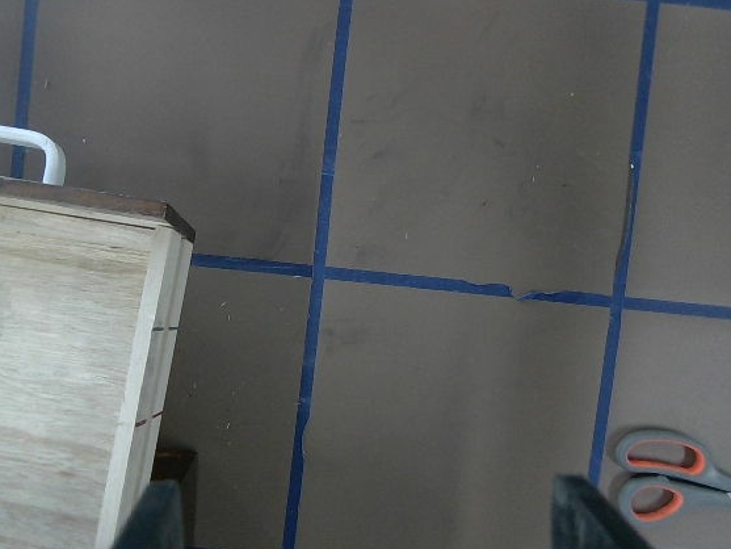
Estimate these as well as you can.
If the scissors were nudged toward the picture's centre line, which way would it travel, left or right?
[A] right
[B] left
[B]
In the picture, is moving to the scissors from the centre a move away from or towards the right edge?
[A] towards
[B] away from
[A]
